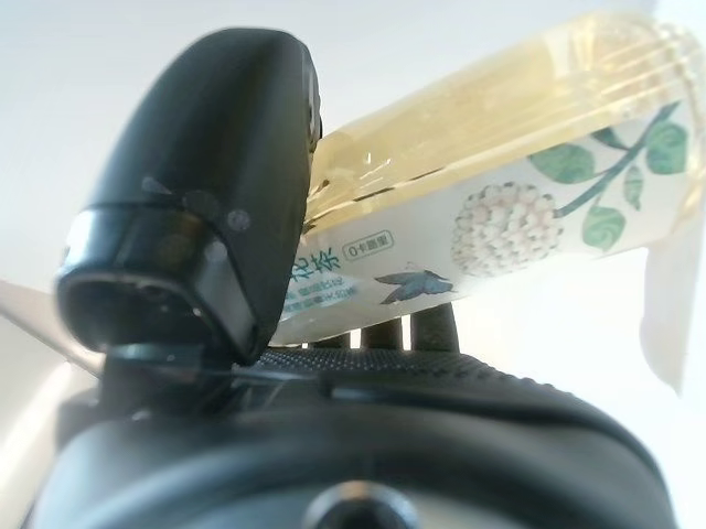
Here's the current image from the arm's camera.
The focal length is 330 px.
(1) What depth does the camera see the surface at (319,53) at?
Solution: About 21.2 centimetres from the camera.
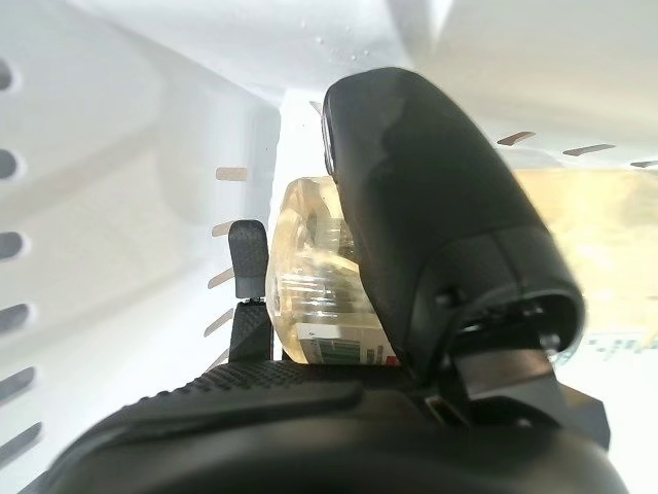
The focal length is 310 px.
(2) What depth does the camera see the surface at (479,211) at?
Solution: About 5.2 centimetres from the camera.
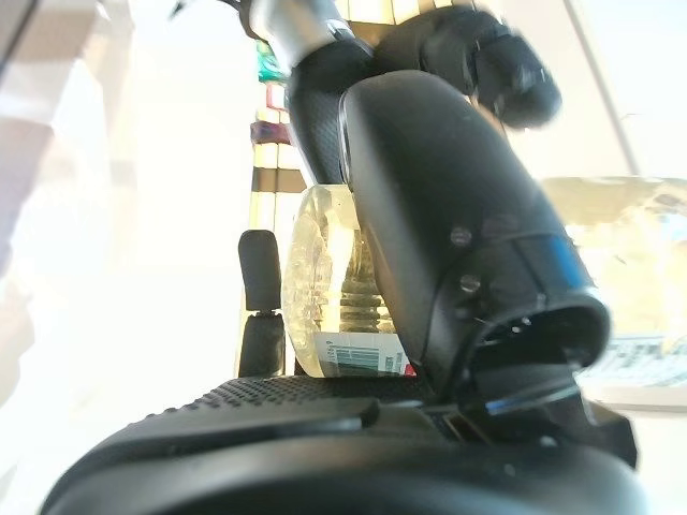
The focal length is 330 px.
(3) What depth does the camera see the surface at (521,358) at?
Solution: About 5.2 centimetres from the camera.
